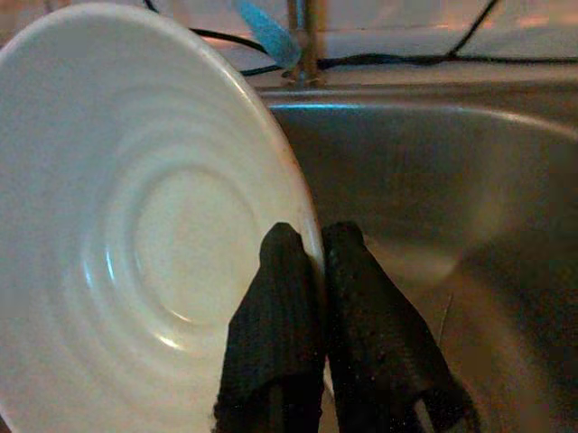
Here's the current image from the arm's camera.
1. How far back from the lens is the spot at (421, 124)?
Approximately 30.8 cm.
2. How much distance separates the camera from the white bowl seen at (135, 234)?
Approximately 15.4 cm.
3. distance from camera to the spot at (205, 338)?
Approximately 14.7 cm.
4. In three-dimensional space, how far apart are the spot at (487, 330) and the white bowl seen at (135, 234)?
Approximately 29.7 cm.
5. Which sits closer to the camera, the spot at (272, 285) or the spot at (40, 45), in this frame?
The spot at (272, 285).
